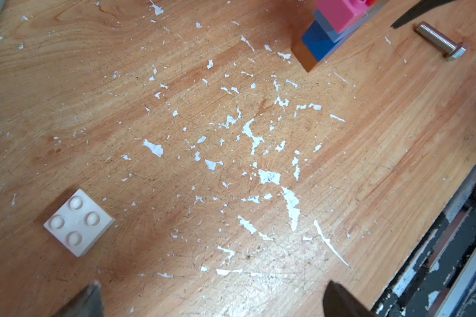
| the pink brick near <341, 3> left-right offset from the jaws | right 9.9 cm |
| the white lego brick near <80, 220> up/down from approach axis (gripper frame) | down 2.9 cm |
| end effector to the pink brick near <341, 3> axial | 15.1 cm |
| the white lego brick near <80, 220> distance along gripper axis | 7.4 cm |
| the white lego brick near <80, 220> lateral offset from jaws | left 9.2 cm |
